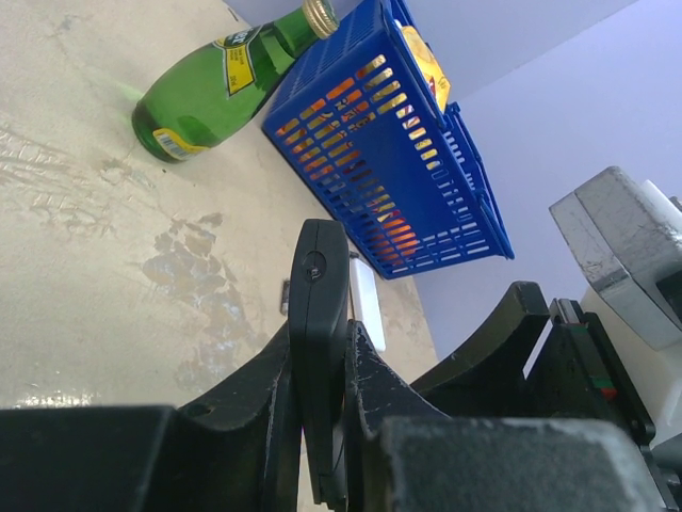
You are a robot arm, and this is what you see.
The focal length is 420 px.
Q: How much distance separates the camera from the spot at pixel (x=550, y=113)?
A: Around 81.8 cm
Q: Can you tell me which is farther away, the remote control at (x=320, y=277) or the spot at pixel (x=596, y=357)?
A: The spot at pixel (x=596, y=357)
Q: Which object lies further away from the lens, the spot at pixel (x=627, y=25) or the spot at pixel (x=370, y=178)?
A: The spot at pixel (x=627, y=25)
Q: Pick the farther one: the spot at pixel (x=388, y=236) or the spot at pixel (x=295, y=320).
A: The spot at pixel (x=388, y=236)
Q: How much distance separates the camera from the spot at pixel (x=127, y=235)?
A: Around 30.2 cm
